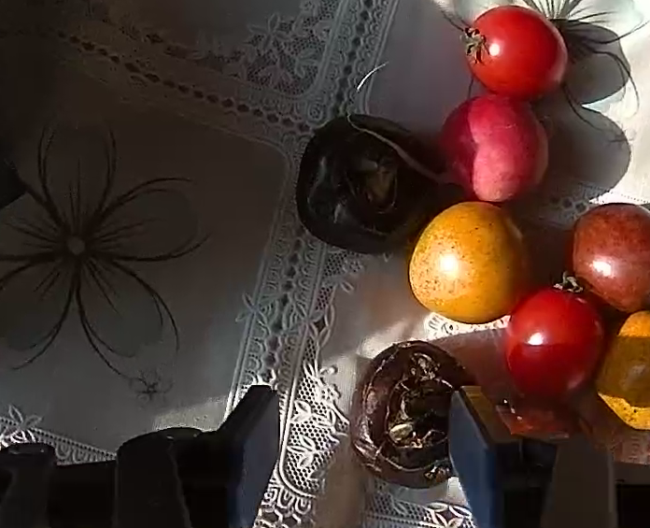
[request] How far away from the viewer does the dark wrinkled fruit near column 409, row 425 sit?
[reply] 7.4 inches
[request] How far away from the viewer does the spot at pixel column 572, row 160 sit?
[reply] 8.8 inches
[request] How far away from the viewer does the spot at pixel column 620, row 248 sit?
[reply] 7.7 inches
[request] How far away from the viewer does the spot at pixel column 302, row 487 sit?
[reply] 7.5 inches
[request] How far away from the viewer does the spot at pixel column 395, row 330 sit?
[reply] 8.6 inches
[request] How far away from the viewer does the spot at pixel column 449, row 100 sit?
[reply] 8.9 inches
